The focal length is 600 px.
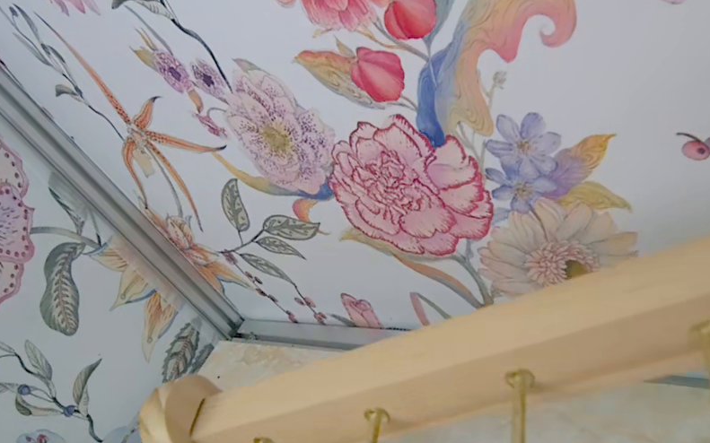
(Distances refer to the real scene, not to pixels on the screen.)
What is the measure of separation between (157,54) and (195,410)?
0.394m

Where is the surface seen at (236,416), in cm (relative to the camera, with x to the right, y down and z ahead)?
(-3.4, 5.3, 17.2)

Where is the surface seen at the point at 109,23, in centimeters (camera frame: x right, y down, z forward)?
(-20.1, -14.9, 52.4)

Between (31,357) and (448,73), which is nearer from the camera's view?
(448,73)

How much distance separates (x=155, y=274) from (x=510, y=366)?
29.17 inches

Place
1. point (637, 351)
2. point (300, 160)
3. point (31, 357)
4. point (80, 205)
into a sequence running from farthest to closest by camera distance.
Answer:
1. point (80, 205)
2. point (31, 357)
3. point (300, 160)
4. point (637, 351)

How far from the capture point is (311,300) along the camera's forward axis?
0.693m

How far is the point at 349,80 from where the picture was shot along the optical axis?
416 mm

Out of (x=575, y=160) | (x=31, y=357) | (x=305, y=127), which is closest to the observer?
(x=575, y=160)

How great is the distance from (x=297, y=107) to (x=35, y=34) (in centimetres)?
30.5

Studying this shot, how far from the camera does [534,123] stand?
1.168 ft

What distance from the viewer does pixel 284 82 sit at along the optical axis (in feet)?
1.487

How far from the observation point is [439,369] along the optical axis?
0.138 metres

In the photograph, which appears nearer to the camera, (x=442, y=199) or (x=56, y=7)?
(x=442, y=199)

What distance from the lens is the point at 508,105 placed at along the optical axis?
35.8cm

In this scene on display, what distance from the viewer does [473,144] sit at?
393mm

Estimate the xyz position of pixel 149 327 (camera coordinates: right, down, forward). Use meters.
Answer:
(-0.272, 0.134, 0.802)

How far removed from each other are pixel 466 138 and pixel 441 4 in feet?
0.278

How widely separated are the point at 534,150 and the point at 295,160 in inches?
8.44

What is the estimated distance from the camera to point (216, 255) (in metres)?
0.740

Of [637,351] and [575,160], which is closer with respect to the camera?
[637,351]

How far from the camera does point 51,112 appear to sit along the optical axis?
697mm

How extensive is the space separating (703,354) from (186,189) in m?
0.602
